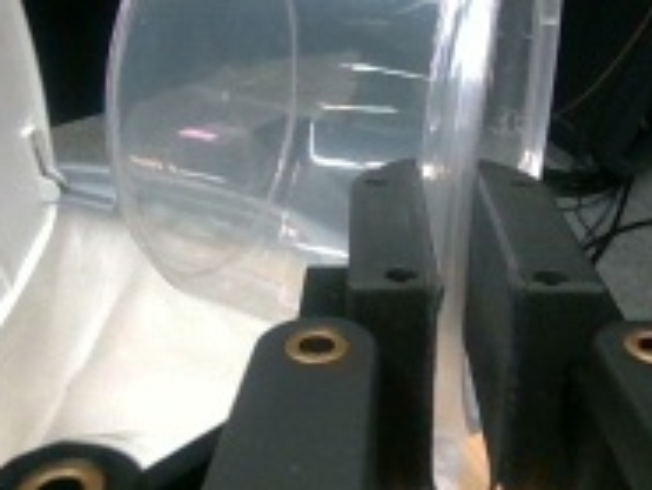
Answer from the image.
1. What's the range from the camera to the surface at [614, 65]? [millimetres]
1394 millimetres
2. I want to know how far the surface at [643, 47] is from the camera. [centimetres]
135.3 centimetres
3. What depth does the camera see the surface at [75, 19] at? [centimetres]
127.9 centimetres
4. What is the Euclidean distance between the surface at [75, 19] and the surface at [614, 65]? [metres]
0.969 metres
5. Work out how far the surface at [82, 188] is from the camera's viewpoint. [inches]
12.8 inches
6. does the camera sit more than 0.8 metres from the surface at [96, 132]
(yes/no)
yes
